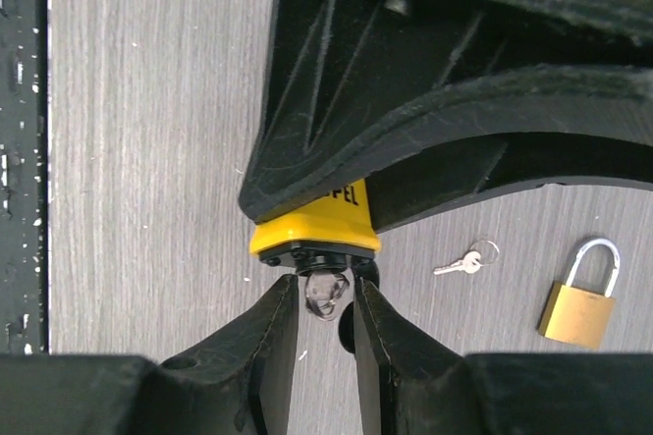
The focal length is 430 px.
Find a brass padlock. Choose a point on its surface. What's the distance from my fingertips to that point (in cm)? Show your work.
Where the fingertips would meet: pixel (324, 285), depth ≈ 14.9 cm
Brass padlock: pixel (577, 308), depth ≈ 37.7 cm
Forward = object depth − fingertip depth = 37.7 − 14.9 = 22.8 cm
Right of the fingertips ≈ 22.2 cm
Down from the fingertips ≈ 4.7 cm
Total distance = √(forward² + right² + down²) = √(22.8² + 22.2² + 4.7²) = 32.2 cm
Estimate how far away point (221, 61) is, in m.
0.28
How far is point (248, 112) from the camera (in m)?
0.29
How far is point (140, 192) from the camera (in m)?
0.28
